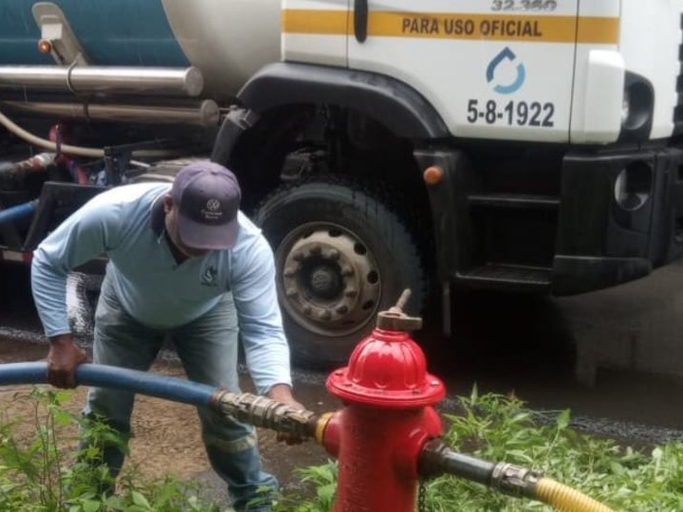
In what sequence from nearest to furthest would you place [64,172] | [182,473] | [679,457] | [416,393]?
1. [416,393]
2. [679,457]
3. [182,473]
4. [64,172]

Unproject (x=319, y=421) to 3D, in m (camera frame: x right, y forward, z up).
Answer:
(-0.05, 2.45, -0.39)

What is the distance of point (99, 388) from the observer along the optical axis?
3.41 metres

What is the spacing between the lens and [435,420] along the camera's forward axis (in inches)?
91.5

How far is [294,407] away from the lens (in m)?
2.66

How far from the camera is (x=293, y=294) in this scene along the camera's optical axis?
5419mm

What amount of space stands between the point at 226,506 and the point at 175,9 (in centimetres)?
292

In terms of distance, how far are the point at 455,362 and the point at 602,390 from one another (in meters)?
0.81

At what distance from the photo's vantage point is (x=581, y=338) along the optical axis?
603 cm

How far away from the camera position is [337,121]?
216 inches

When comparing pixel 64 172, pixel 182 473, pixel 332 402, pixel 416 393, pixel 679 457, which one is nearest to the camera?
pixel 416 393

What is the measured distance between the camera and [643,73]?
15.2 feet

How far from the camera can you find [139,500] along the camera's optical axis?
310 centimetres

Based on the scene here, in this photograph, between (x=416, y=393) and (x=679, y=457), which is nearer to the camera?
(x=416, y=393)

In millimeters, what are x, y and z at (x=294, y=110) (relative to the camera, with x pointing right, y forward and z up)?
(-242, 5431, 752)

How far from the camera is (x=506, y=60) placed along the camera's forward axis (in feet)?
15.4

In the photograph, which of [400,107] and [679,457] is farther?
[400,107]

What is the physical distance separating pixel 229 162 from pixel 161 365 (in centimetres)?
114

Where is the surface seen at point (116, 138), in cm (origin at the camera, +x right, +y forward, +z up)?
(-142, 664, 74)

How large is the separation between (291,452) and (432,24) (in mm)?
2023

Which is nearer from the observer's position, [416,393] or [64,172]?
[416,393]

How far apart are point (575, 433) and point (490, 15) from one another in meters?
1.91

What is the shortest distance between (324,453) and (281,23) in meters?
2.21
